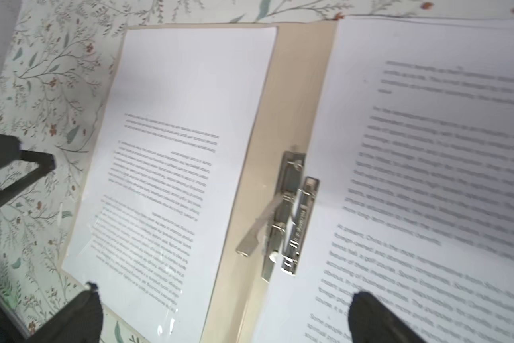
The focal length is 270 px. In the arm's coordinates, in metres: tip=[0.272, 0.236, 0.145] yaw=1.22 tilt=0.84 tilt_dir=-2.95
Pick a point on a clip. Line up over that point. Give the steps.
Clip: at (282, 217)
Spot straight below the gripper: (307, 260)
Offset right in the picture ~ -0.018 m
Offset up in the picture ~ 0.031 m
Picture right, in the arm's axes = (cos(yaw), sin(yaw)) = (cos(1.22), sin(1.22)) = (0.344, 0.939)
Picture up, in the arm's axes = (-sin(yaw), cos(yaw)) = (-0.939, 0.344)
Move = offset right * picture right + offset up * picture up = -0.018 * (0.344, 0.939) + 0.031 * (-0.939, 0.344) = (-0.035, -0.006) m
Target = tip + move = (0.272, 0.236) + (-0.035, -0.006) = (0.237, 0.230) m
Length of the move = sqrt((-0.035)**2 + (-0.006)**2) = 0.036 m
Lined up before the move (within 0.02 m)? 0.036 >= 0.02, so no
